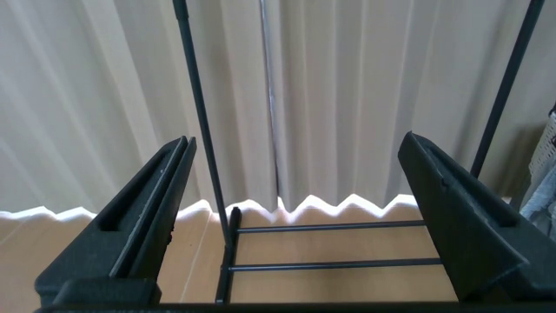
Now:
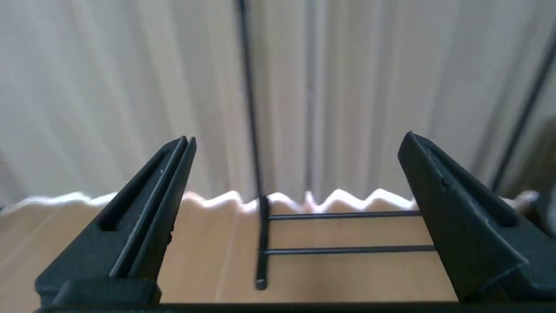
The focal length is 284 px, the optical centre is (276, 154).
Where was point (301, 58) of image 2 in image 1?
[257, 65]
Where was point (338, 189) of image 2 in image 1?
[310, 194]
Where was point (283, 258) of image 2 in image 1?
[249, 275]
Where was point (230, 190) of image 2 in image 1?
[201, 199]
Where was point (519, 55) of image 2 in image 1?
[487, 58]
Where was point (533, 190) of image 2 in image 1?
[510, 197]
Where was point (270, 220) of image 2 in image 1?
[239, 232]
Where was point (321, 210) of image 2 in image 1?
[292, 221]
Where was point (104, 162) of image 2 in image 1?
[65, 174]
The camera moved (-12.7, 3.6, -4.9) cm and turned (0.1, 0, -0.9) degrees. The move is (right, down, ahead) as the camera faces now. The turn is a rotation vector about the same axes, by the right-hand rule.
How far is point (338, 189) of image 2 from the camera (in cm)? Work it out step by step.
Match in image 1: (310, 194)
Lens distortion: small
Without the rotation = (310, 194) rotated by (-0.1, 0, 0.9) degrees = (309, 195)
Parallax in x = 309 - 338 = -29 px
Pixels from centre = 309 - 276 = 33 px
Depth = (focal length · move right - pixels from centre · move ahead) / parallax = (284 · (-12.7) - 33 · (-4.9)) / (-29) = (-3606.8 - (-161.7)) / (-29) = -3445.1 / (-29) = 118.8 cm
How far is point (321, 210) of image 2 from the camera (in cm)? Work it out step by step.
Match in image 1: (292, 221)
Lens distortion: small
Without the rotation = (292, 221) rotated by (-0.1, 0, 0.9) degrees = (291, 222)
Parallax in x = 291 - 321 = -30 px
Pixels from centre = 291 - 276 = 15 px
Depth = (focal length · move right - pixels from centre · move ahead) / parallax = (284 · (-12.7) - 15 · (-4.9)) / (-30) = (-3606.8 - (-73.5)) / (-30) = -3533.3 / (-30) = 117.8 cm
